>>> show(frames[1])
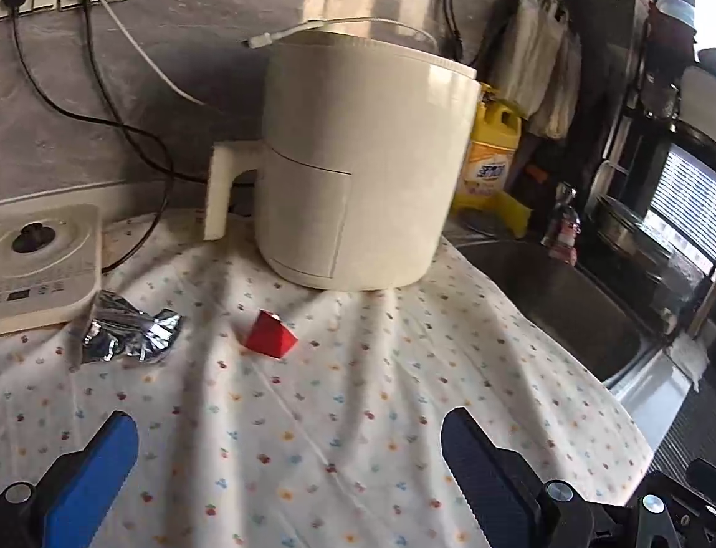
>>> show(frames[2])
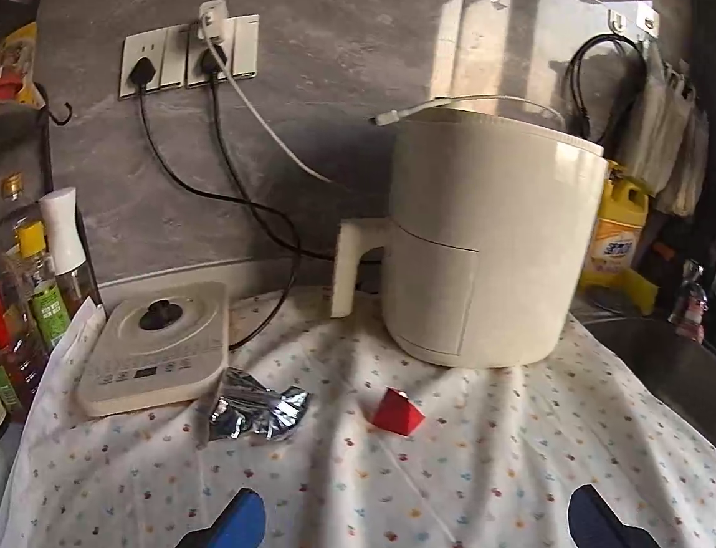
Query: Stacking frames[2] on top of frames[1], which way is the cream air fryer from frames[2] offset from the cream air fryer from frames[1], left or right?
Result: right
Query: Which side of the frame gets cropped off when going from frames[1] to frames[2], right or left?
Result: right
